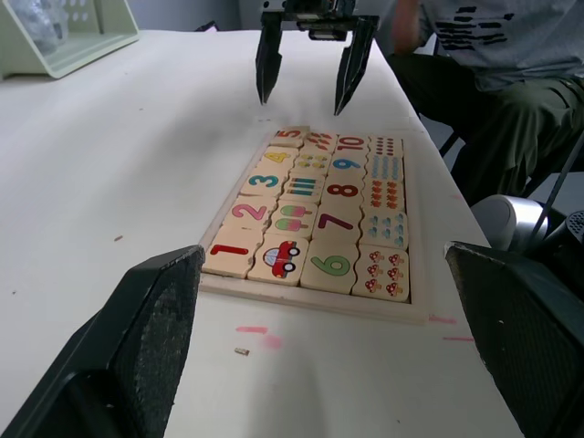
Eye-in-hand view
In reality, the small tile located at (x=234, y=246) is 1 in wide.
